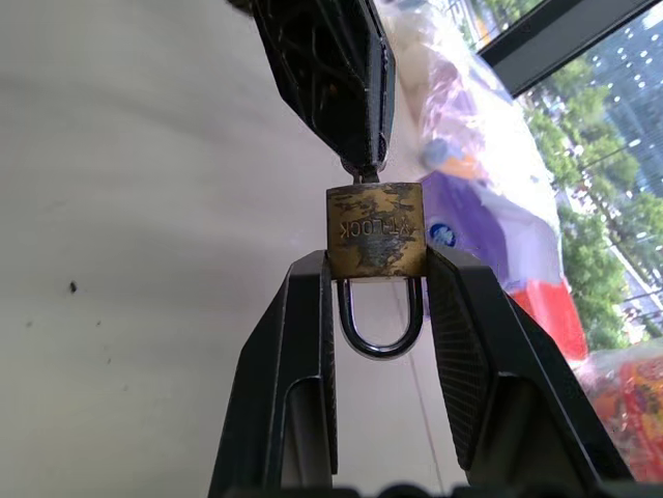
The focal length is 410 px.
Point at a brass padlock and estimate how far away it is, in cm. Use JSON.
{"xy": [376, 236], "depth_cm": 9.8}
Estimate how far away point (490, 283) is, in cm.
7.4
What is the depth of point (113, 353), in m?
0.171
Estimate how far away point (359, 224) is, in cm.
9.9
